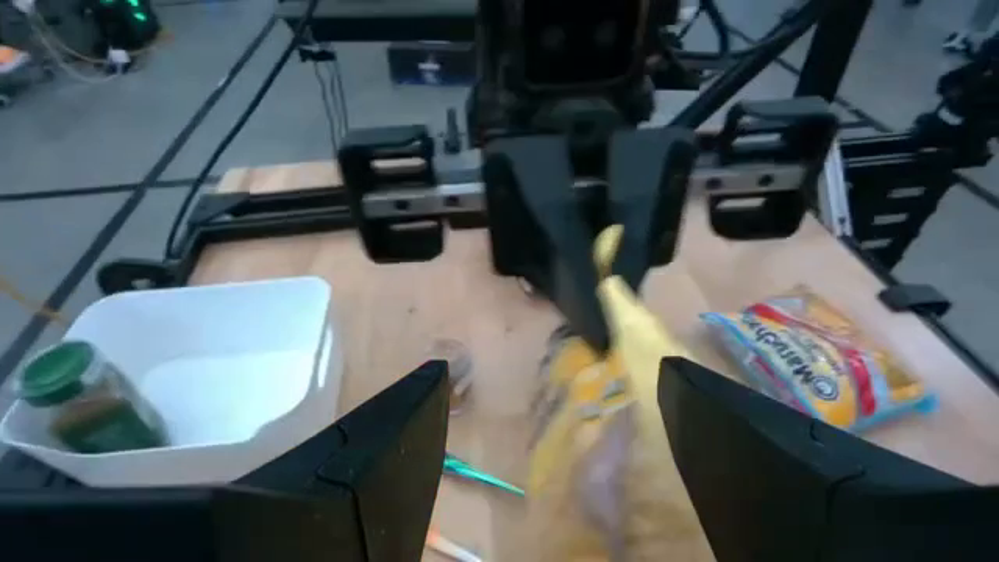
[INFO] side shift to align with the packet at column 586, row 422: Right 1.2 centimeters
